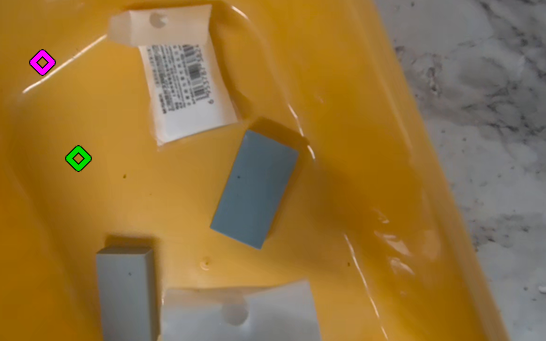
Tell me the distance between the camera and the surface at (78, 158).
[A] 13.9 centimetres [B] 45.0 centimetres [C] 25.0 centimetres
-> [A]
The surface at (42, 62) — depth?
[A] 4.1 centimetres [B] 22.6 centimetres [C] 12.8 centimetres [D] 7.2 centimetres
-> [C]
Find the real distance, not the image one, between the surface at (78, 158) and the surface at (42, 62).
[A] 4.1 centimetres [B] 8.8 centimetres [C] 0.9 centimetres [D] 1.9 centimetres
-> [A]
